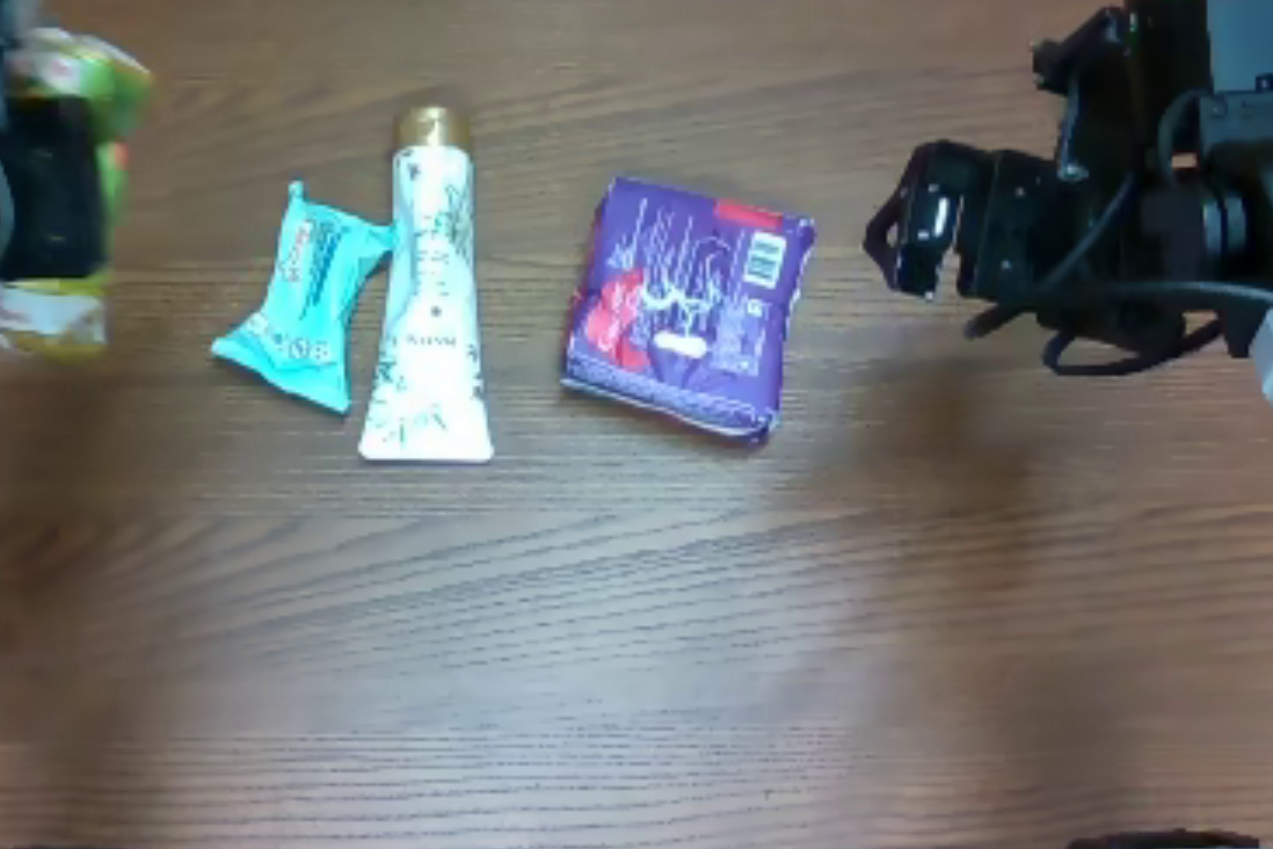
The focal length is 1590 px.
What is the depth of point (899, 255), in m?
0.69
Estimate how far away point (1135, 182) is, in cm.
62.9
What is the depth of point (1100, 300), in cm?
64.7
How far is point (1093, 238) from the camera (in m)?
0.63
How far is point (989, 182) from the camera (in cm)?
67.3
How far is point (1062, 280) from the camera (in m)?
0.66
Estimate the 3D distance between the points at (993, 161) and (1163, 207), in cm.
13.2
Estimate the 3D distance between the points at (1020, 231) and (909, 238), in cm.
4.6
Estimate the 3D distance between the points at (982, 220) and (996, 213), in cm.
0.7
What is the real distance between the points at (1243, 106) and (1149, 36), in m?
0.05
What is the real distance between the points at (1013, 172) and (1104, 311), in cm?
6.9
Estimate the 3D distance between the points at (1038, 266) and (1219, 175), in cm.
14.1
